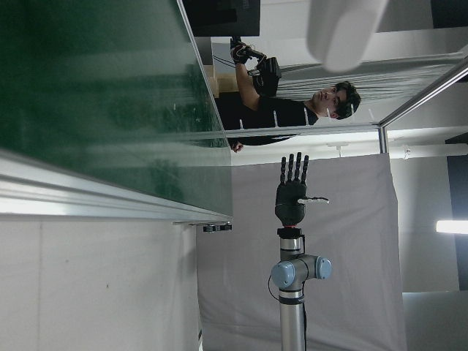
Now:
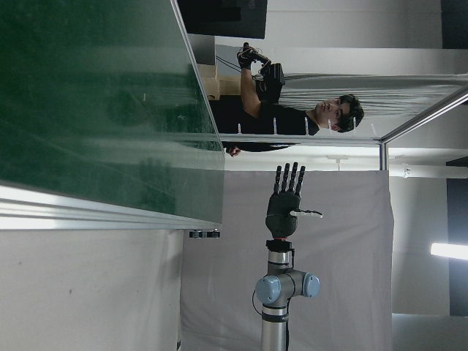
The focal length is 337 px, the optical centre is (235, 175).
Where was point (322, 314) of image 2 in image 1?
[335, 295]
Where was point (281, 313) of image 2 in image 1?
[297, 295]
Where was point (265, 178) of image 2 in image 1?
[270, 169]
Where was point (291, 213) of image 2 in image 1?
[299, 201]
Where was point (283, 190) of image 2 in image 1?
[289, 180]
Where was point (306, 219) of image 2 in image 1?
[313, 205]
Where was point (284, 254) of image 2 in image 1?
[295, 241]
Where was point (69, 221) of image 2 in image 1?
[141, 213]
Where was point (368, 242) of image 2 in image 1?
[374, 223]
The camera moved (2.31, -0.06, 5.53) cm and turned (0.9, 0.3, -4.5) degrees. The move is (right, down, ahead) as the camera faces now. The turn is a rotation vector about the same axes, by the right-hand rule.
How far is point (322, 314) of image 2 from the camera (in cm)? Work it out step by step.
In image 1: (335, 295)
Lens distortion: small
Without the rotation = (335, 295) rotated by (-0.9, -0.3, 4.5) degrees = (324, 308)
Parallax in y = 308 - 314 = -6 px, too small to triangulate
Depth by eye ≈ 147.8 cm
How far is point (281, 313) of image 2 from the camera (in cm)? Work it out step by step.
In image 1: (297, 295)
Lens distortion: small
Without the rotation = (297, 295) rotated by (-0.9, -0.3, 4.5) degrees = (286, 305)
Parallax in y = 305 - 313 = -8 px, too small to triangulate
Depth by eye ≈ 102.7 cm
